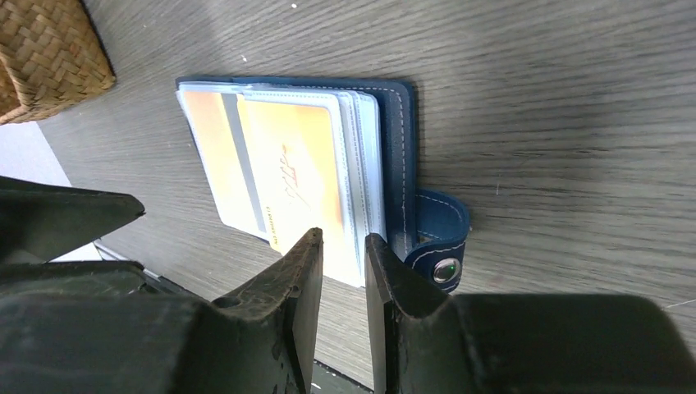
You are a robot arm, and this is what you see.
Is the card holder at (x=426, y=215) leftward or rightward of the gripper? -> right
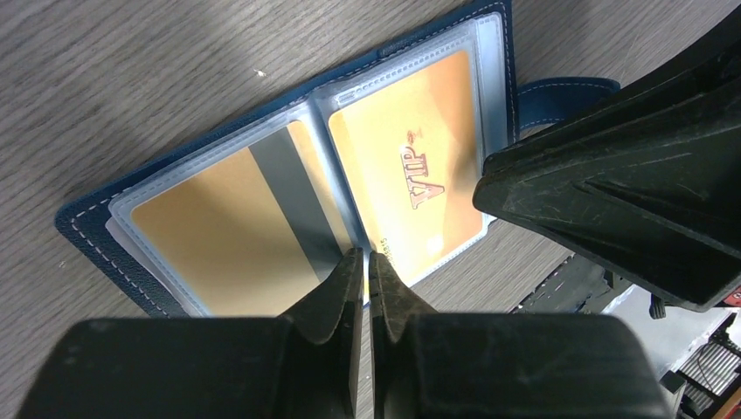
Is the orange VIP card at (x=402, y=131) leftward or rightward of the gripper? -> right
